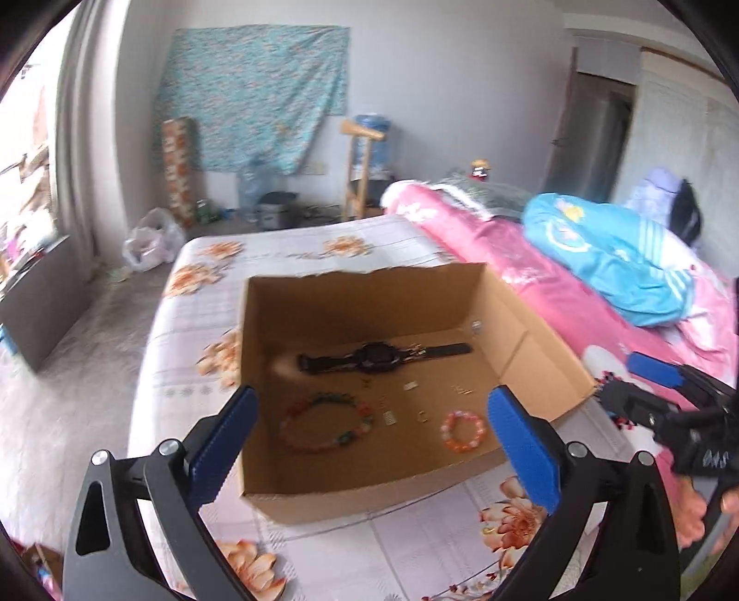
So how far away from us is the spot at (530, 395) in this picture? 28.4 centimetres
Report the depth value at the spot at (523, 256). 60.0 centimetres
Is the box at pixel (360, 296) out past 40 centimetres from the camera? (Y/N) N
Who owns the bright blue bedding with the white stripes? Can't tell from the photo
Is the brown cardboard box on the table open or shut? Open
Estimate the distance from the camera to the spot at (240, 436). 8.7 centimetres
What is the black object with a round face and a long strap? A wristwatch
